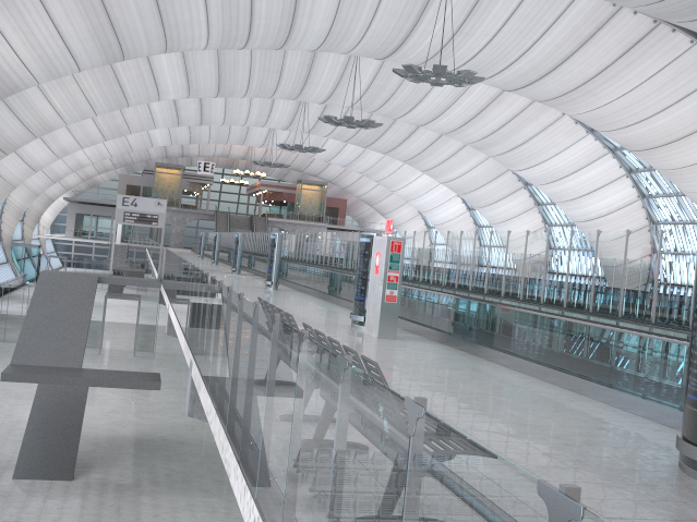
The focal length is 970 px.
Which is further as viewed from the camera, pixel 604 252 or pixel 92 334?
pixel 92 334

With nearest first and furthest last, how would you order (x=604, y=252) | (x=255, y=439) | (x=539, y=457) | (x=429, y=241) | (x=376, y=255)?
1. (x=255, y=439)
2. (x=539, y=457)
3. (x=604, y=252)
4. (x=376, y=255)
5. (x=429, y=241)

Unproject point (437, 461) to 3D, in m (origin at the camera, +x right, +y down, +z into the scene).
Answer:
(0.22, 0.50, 2.42)

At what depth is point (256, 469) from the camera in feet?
18.3

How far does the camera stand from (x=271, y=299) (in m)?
26.4

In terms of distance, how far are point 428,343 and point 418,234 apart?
864 centimetres

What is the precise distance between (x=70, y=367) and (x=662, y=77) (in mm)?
33876

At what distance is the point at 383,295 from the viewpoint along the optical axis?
56.3 feet

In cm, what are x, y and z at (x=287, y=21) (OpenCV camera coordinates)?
(-285, -1125, 4545)

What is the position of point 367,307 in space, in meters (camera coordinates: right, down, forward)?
(0.35, 0.88, 18.12)

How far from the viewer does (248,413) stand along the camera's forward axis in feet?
20.4

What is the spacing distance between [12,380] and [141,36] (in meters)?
25.7

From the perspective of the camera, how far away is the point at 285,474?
4.63 m

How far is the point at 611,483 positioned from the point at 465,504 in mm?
4988

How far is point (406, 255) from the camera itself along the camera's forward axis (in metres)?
26.2

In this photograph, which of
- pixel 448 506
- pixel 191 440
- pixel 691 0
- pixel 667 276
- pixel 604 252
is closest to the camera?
pixel 448 506

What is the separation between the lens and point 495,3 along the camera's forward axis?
44.1 m

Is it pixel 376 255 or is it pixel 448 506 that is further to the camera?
pixel 376 255

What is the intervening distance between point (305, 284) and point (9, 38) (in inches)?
748

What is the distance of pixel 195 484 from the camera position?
25714 mm

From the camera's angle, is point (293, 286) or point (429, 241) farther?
point (293, 286)

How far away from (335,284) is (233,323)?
20.0 meters

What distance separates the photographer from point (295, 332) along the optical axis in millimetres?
4746
